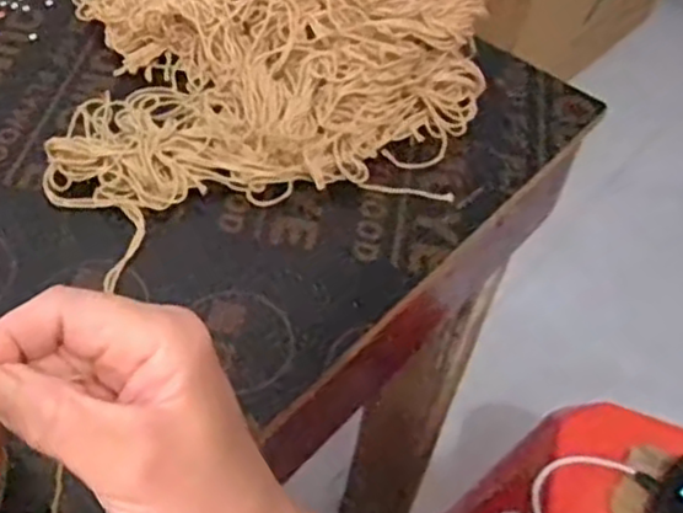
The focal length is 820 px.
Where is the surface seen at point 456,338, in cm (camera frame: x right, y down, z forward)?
(9.8, 7.0, 78.1)

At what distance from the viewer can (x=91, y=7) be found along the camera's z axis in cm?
59.1

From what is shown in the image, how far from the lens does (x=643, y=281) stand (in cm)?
182.9

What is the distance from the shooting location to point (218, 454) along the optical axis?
0.277 metres

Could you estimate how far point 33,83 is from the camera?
553 mm

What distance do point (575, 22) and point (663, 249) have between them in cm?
49.8

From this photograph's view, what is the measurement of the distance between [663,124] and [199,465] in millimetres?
1607

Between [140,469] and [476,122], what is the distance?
0.376m

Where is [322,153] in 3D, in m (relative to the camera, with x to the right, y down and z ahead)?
(-0.013, -0.066, 0.513)

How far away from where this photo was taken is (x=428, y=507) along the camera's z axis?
1388 mm

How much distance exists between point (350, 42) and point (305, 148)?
0.081 metres

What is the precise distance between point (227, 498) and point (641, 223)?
1.615 m

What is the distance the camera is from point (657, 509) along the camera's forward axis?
0.779 meters

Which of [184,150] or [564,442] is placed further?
[564,442]

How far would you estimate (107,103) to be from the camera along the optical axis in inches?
20.76

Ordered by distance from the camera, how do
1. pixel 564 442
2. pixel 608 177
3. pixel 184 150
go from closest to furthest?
pixel 184 150
pixel 564 442
pixel 608 177

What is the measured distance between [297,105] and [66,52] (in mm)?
189

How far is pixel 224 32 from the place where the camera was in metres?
0.554

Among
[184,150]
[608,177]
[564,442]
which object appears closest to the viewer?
[184,150]

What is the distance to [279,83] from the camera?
538 mm

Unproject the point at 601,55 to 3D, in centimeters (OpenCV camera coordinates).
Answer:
(48.9, -39.2, 164.4)
